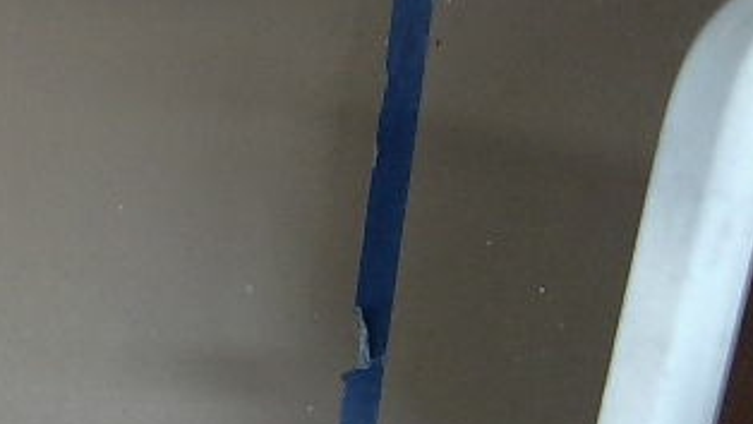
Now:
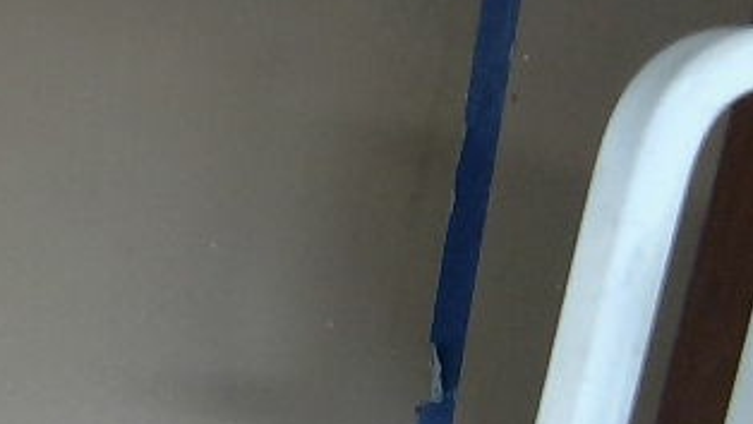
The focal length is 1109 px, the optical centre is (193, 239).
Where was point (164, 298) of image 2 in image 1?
[70, 264]
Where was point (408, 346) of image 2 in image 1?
[333, 310]
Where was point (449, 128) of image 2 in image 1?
[370, 77]
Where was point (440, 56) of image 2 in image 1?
[358, 0]
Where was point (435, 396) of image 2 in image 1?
[362, 362]
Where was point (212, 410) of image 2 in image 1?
[125, 383]
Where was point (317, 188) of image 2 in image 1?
[231, 143]
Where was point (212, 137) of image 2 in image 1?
[116, 90]
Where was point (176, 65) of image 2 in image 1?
[74, 13]
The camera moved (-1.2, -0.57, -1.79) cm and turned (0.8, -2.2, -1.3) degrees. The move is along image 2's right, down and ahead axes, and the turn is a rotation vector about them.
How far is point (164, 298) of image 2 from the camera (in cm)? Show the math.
Same point in image 1: (70, 264)
Lens distortion: small
Without the rotation = (70, 264) rotated by (-0.8, 2.2, 1.3) degrees = (112, 277)
Shift in x = 112 - 164 = -52 px
Pixels from centre = 112 - 193 = -81 px
Depth = (focal length * move right - pixels from centre * move ahead) / shift = (1109 * (-1.2) - (-81) * (-1.79)) / (-52) = (-1330.8 - 144.99) / (-52) = -1475.79 / (-52) = 28.4 cm
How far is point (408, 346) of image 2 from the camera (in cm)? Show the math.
Same point in image 1: (333, 310)
Lens distortion: small
Without the rotation = (333, 310) rotated by (-0.8, 2.2, 1.3) degrees = (375, 330)
Shift in x = 375 - 408 = -33 px
Pixels from centre = 375 - 193 = 182 px
Depth = (focal length * move right - pixels from centre * move ahead) / shift = (1109 * (-1.2) - 182 * (-1.79)) / (-33) = (-1330.8 - (-325.78)) / (-33) = -1005.02 / (-33) = 30.5 cm
